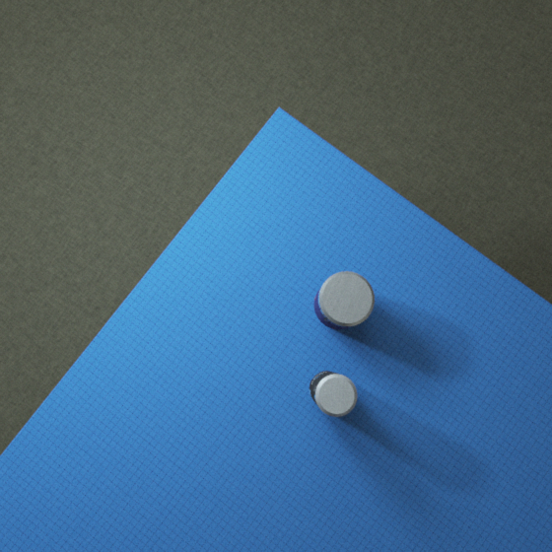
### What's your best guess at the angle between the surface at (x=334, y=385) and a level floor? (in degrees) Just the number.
0

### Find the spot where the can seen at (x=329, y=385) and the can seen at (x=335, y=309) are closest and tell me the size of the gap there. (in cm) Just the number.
6.2

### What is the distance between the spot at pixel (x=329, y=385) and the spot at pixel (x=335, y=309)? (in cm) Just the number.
10.2

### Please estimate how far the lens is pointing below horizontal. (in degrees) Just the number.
82

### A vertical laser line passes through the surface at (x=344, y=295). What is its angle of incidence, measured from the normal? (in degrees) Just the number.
0

